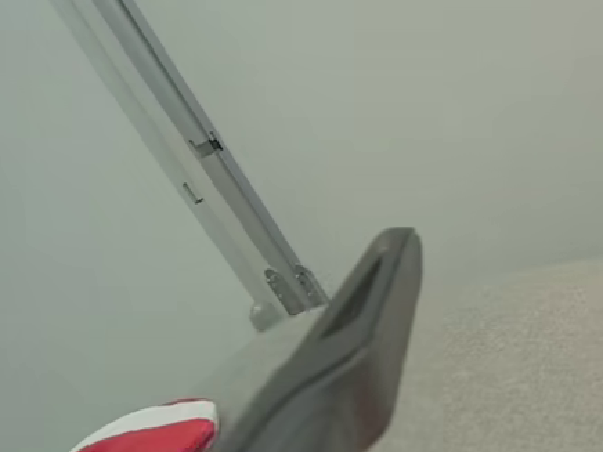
Input: Between the point at (166, 248) and the point at (382, 79), which is at greater depth?
Output: The point at (166, 248)
Input: Give me the depth of the point at (72, 248). In centimeters, please.
Output: Around 103.5 cm
Input: What is the depth value of the point at (209, 119)? In centimeters, please.
Output: Around 123.4 cm
Input: Camera distance of the point at (29, 47)? In centimeters, please.
Output: Around 104.6 cm
